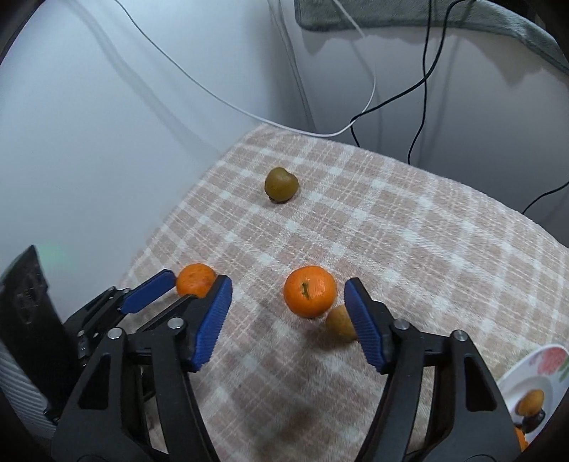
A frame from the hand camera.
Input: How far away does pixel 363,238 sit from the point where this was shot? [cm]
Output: 17.1 cm
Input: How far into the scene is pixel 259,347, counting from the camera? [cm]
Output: 14.9 cm
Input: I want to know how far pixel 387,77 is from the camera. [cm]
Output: 24.8 cm
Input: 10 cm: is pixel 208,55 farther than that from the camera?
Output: yes
